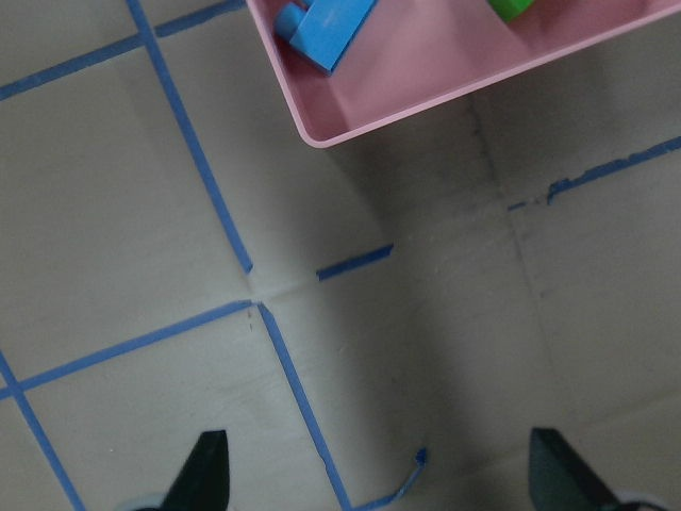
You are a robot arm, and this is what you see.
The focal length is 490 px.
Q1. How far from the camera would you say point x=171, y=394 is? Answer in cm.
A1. 46.1 cm

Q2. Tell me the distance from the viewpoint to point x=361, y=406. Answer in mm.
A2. 474 mm

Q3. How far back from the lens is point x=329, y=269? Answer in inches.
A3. 17.6 in

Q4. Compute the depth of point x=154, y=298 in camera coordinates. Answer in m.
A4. 0.444 m

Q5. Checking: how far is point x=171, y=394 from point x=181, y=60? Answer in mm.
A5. 299 mm

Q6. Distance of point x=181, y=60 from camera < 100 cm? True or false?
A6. true

